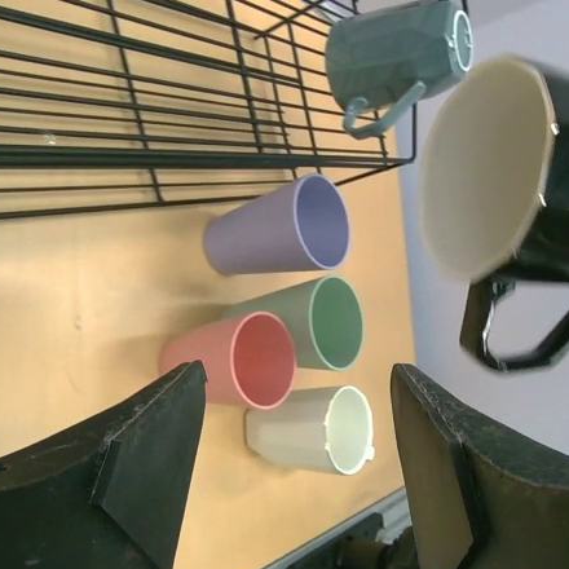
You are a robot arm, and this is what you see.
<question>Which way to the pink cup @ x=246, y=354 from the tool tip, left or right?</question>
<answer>left</answer>
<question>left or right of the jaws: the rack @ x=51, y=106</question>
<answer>left</answer>
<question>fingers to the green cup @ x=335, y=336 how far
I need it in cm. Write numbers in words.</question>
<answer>thirty-five centimetres</answer>
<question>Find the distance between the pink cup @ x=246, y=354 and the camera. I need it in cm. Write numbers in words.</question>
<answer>forty-five centimetres</answer>
